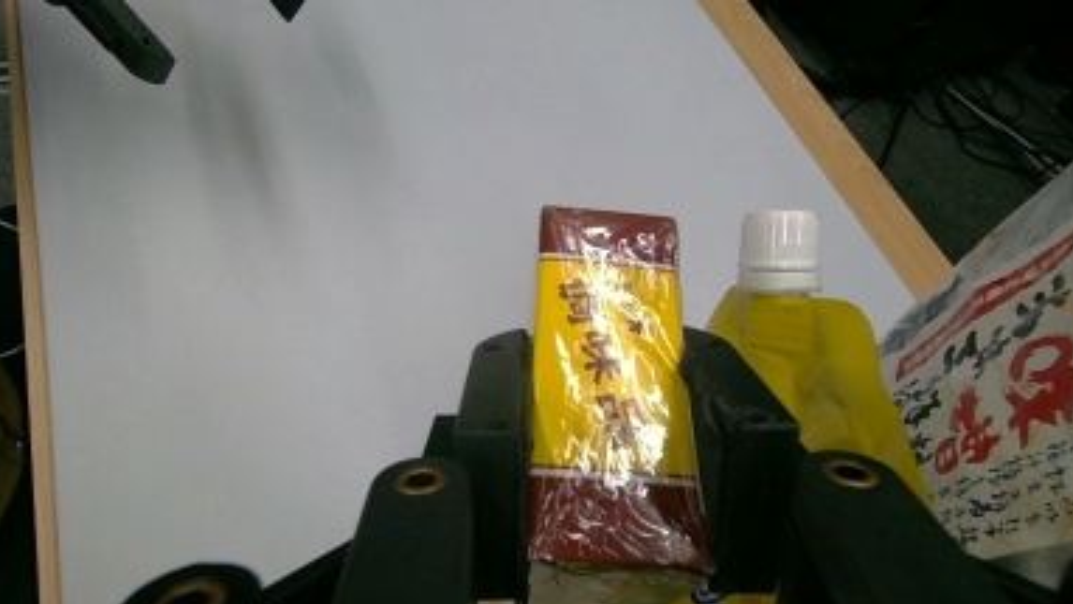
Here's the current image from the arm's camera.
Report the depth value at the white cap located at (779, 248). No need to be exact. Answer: 15 centimetres
